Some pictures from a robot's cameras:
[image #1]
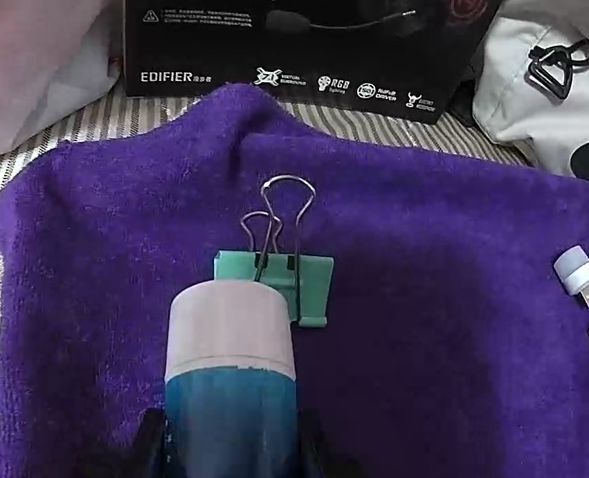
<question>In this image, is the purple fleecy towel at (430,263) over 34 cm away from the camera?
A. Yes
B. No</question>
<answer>B.</answer>
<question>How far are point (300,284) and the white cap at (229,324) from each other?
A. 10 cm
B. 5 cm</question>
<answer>B.</answer>
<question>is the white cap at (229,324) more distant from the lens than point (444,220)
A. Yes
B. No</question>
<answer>B.</answer>
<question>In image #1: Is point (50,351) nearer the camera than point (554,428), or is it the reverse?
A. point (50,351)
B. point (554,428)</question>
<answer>A.</answer>
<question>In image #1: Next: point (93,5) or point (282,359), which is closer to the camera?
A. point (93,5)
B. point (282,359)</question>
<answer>B.</answer>
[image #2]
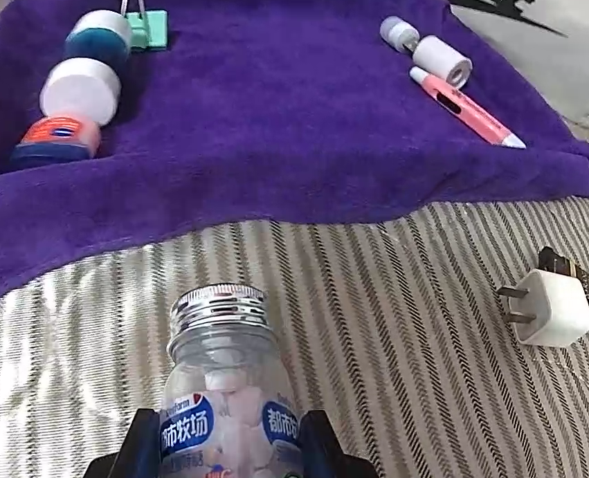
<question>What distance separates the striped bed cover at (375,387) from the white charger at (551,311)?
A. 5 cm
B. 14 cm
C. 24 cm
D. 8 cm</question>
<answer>D.</answer>
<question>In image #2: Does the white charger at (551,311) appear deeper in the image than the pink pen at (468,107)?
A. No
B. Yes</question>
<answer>A.</answer>
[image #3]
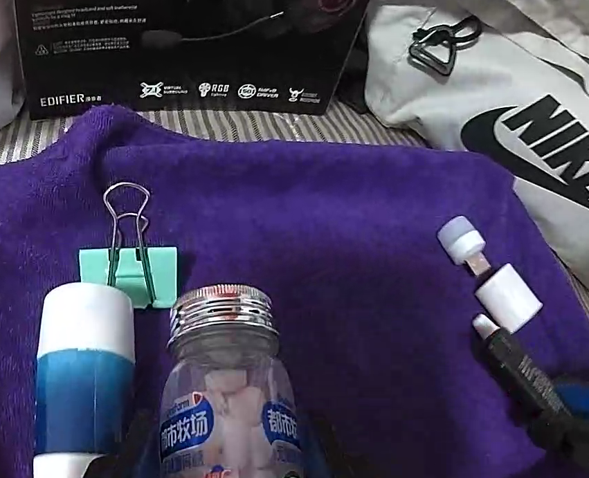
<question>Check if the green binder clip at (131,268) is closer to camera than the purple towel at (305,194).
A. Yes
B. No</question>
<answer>A.</answer>
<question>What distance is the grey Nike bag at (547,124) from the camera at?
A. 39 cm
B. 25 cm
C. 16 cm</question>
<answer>B.</answer>
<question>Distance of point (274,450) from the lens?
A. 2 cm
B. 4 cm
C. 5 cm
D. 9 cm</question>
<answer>D.</answer>
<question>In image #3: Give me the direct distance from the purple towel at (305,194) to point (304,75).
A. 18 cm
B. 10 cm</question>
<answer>B.</answer>
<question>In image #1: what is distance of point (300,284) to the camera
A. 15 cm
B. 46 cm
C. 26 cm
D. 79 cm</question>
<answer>A.</answer>
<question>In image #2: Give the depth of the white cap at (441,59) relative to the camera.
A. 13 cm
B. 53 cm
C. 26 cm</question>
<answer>C.</answer>
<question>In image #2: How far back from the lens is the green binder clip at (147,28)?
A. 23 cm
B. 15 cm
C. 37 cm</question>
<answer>A.</answer>
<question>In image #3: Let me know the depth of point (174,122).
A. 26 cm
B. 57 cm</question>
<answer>A.</answer>
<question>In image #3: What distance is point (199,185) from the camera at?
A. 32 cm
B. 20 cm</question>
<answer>B.</answer>
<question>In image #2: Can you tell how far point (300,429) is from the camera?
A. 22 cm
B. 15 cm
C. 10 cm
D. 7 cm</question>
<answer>C.</answer>
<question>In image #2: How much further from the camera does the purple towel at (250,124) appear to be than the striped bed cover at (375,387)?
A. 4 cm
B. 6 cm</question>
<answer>B.</answer>
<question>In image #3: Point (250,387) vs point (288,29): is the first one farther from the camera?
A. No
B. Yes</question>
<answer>A.</answer>
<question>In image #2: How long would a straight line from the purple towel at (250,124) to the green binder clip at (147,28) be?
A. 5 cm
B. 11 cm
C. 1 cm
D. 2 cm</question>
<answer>B.</answer>
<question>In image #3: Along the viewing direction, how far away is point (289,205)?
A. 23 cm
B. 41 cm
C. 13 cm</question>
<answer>A.</answer>
